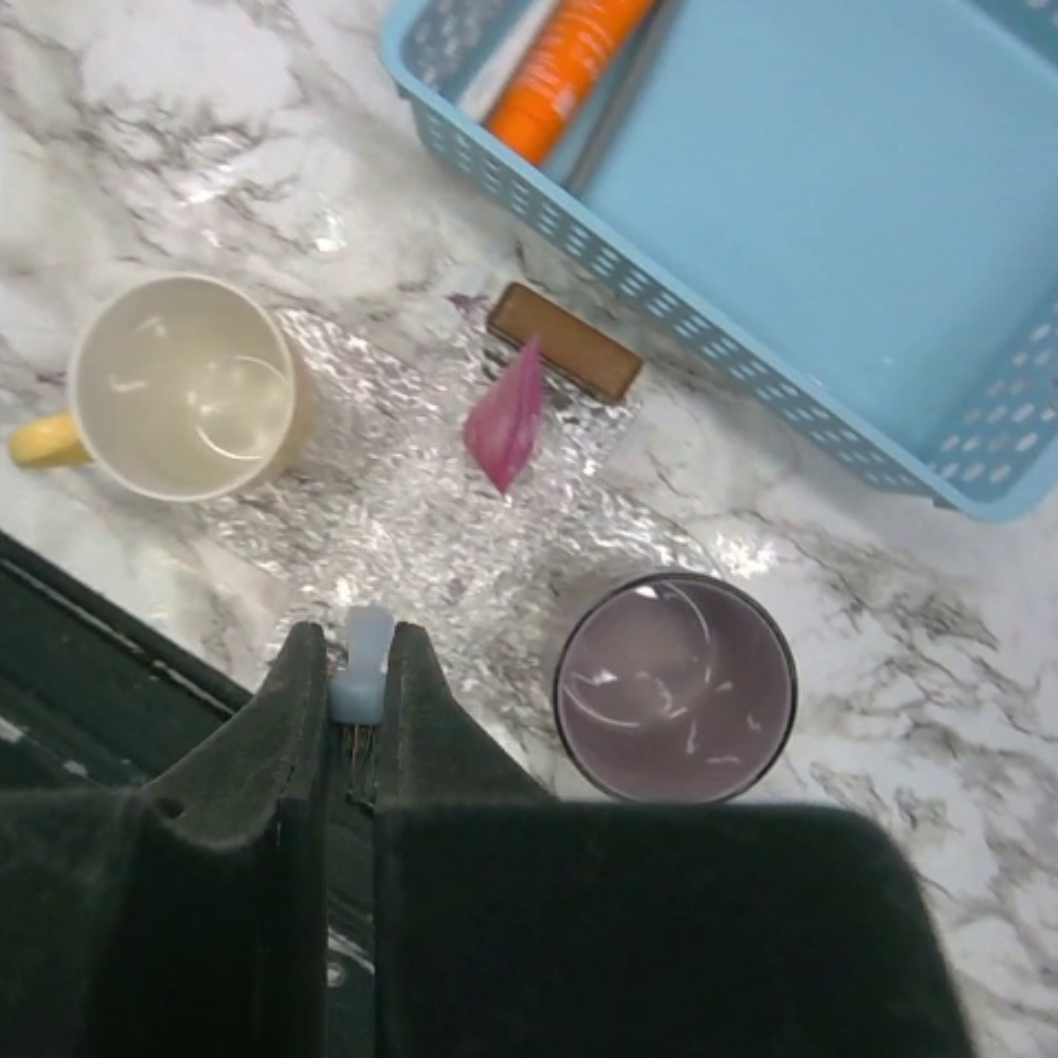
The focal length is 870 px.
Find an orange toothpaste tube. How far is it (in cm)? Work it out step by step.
Pixel: (578, 45)
Edges: (537, 42), (593, 82)
Size in the image = sqrt((593 - 537)**2 + (82 - 42)**2) = 69 px
True size ~ 2.9 cm
Distance = focal length * true size / size in the image = 870 * 2.9 / 69 = 36.6 cm
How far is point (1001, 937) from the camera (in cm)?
40.6
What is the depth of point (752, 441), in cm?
39.5
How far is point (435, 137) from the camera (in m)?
0.363
